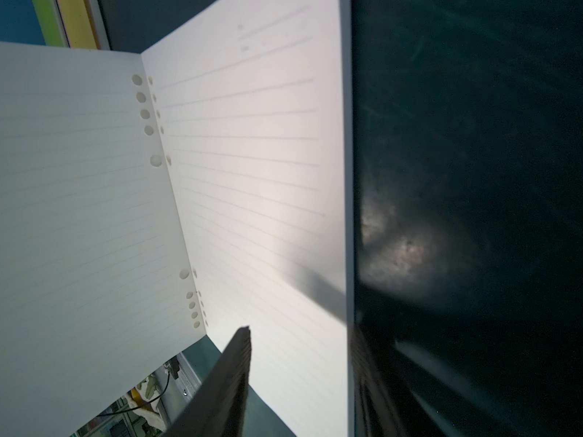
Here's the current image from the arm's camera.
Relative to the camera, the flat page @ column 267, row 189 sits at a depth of 10cm.
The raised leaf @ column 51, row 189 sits 13cm from the camera.
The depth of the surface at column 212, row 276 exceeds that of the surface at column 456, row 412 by 10cm.
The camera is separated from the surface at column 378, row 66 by 6cm.
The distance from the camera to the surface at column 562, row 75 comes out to 4cm.
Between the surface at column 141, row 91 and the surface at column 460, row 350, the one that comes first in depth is the surface at column 460, row 350.
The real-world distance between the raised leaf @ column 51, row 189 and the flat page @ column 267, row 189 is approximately 12cm.
